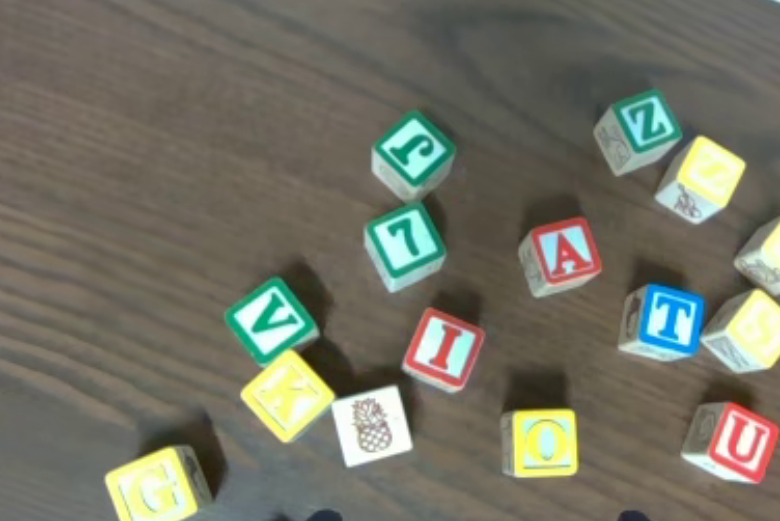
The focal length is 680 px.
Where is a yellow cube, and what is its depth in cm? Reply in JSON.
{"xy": [704, 175], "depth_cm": 34.6}
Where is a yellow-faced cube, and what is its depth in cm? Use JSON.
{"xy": [289, 395], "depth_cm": 29.6}
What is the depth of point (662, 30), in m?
0.393
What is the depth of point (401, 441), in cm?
30.0
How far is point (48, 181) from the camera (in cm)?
32.7
